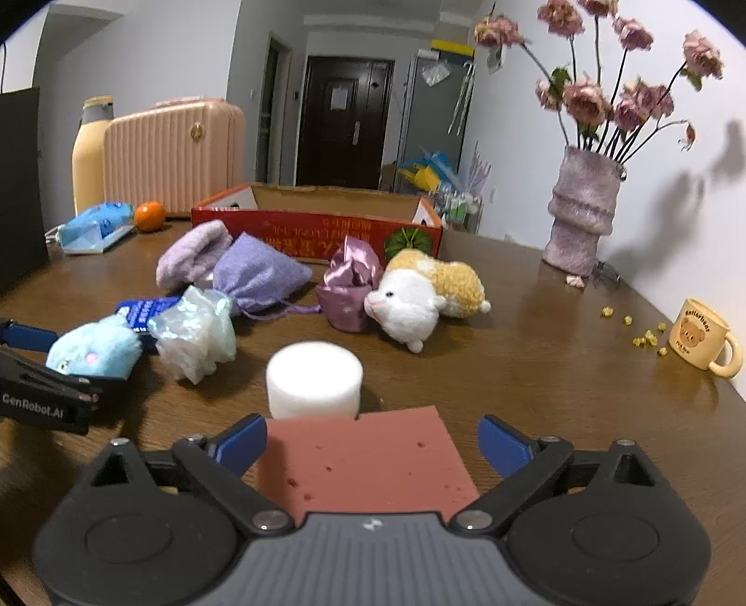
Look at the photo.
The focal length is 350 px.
Prompt: Splitting the image with a vertical line between the satin bow and the iridescent pouch, is the iridescent pouch in the right or left part?
Response: Left

Prompt: Were the two exactly the same model, which would appear tinier in this gripper's view, the satin bow or the iridescent pouch?
Response: The satin bow

Prompt: Sorting items by how far they are from the camera, closest first, does the iridescent pouch come after the lilac plush roll?
Response: No

Prompt: In a depth map coloured red for near and blue for far, would the pink sponge block at column 369, row 462 be bluer than the white foam cylinder at column 315, row 378?
Response: No

Prompt: Suppose the iridescent pouch stays put and the pink sponge block at column 369, row 462 is blown toward it. Would the pink sponge block at column 369, row 462 drift to the right in the photo?
Response: No

Prompt: Using the usual image convention with the origin at the top-left corner, which has a smaller row index: the iridescent pouch or the pink sponge block at column 369, row 462?
Response: The iridescent pouch

